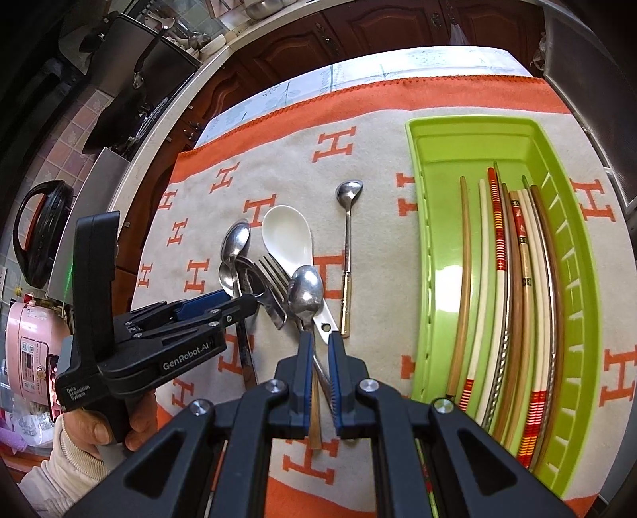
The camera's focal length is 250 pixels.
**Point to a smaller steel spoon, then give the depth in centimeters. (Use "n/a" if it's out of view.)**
305,293, 18 cm

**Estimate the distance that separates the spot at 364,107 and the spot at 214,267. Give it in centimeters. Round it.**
~25 cm

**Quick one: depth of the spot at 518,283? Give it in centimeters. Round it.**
~12 cm

